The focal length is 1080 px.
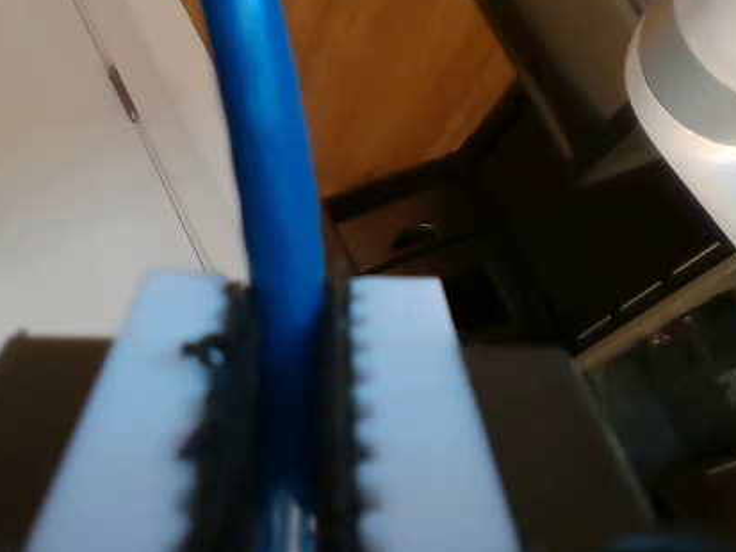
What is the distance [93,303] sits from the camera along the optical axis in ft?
4.697

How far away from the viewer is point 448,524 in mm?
74

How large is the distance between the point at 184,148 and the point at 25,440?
159.9cm

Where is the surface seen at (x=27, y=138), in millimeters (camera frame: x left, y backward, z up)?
(482, -1528, 196)

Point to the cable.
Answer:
(259, 91)

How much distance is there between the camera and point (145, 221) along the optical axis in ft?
5.048

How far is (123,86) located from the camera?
1.660 metres

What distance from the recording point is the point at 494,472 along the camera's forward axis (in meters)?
0.079

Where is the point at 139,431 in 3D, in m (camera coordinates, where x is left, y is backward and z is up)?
(0.017, -0.082, -0.012)

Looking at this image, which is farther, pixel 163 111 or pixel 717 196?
pixel 163 111

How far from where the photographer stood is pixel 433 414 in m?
0.085

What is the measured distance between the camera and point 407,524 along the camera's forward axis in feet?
0.241

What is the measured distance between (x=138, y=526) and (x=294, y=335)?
0.130ft

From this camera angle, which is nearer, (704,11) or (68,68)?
(704,11)

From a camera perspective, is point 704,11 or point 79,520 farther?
point 704,11

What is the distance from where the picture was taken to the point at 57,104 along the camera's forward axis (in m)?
1.586

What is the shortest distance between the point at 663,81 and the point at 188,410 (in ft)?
1.468
